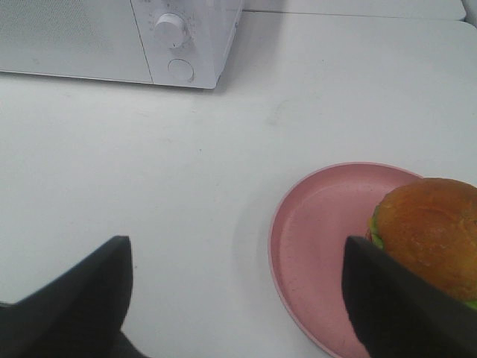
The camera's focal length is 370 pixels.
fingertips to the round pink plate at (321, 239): 11 inches
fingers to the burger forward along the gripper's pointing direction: 5 inches
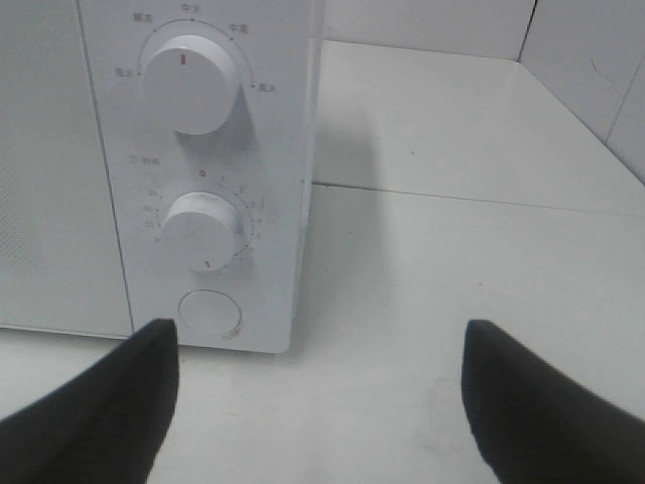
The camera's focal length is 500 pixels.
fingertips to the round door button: 7 inches
